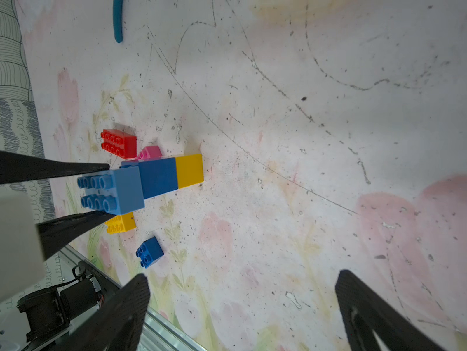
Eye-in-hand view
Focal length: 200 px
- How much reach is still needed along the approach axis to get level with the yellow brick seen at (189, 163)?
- 13.5 cm.
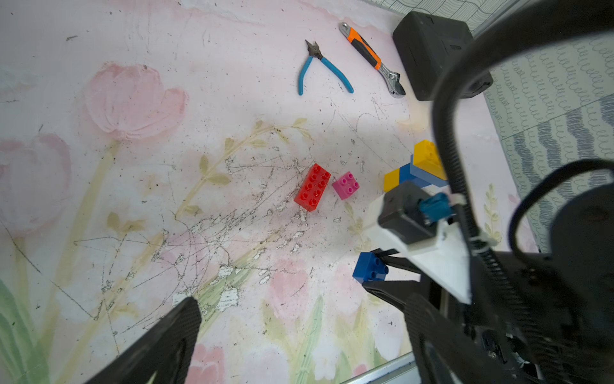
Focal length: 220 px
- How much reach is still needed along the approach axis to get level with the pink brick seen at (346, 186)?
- 25.1 cm.
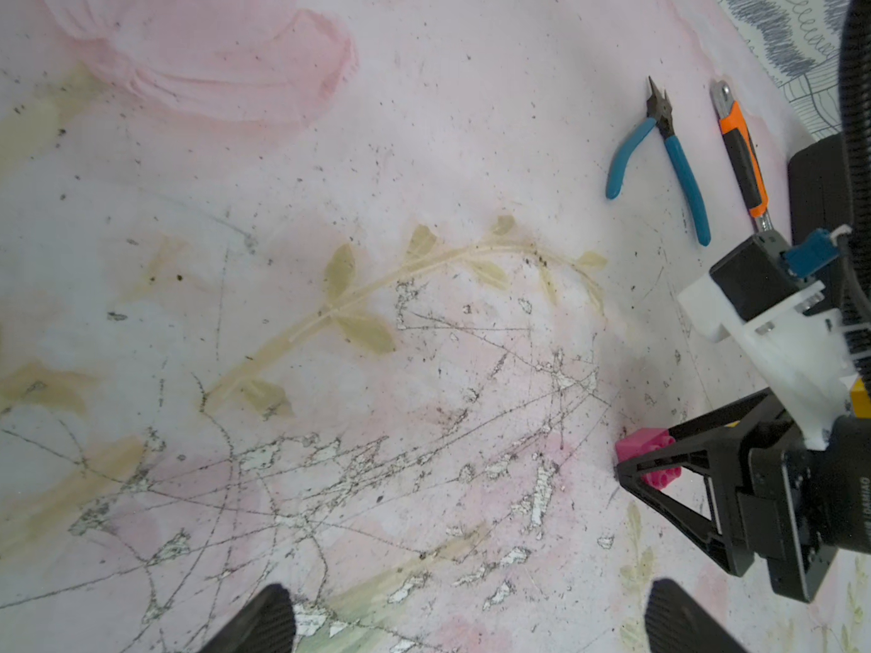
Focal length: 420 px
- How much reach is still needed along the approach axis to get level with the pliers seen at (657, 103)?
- 31.9 cm.
